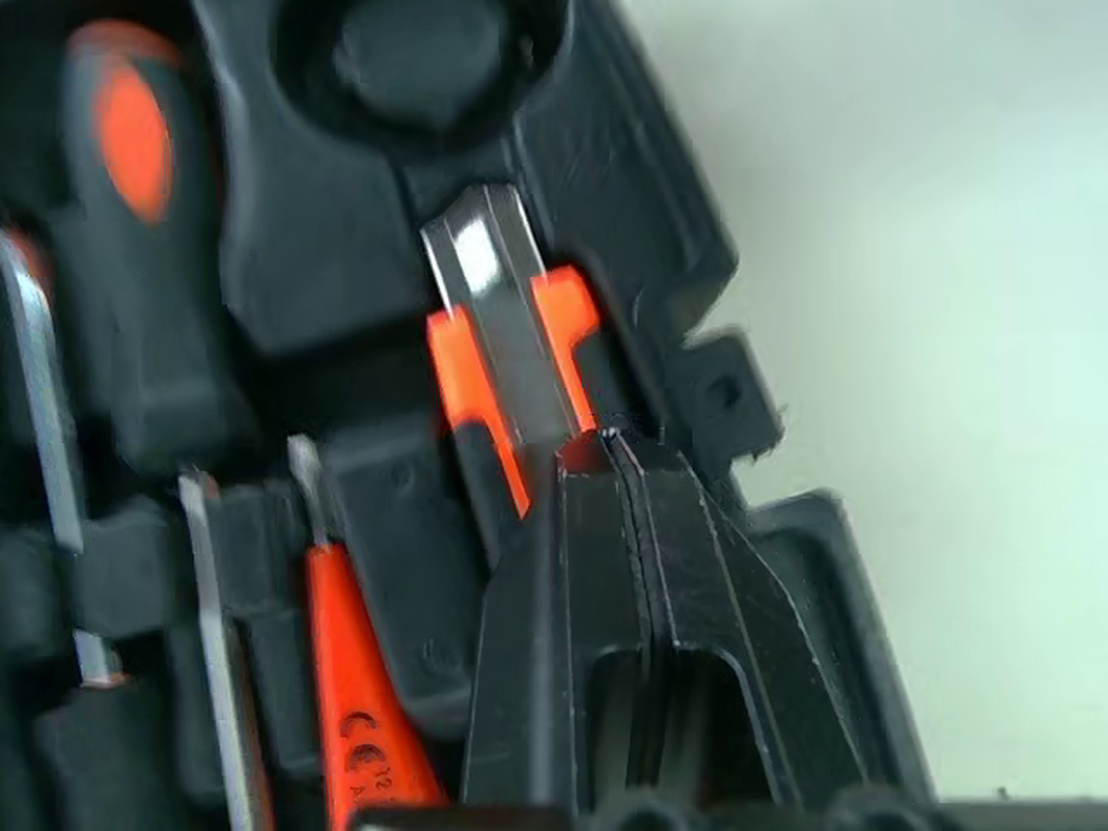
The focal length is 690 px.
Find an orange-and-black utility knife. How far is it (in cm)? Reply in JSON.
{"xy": [528, 371], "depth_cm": 11.5}
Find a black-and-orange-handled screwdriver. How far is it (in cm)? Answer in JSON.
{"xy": [135, 146], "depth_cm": 12.5}
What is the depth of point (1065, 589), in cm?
12.3
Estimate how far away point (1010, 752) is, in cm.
11.9
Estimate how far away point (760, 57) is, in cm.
14.9
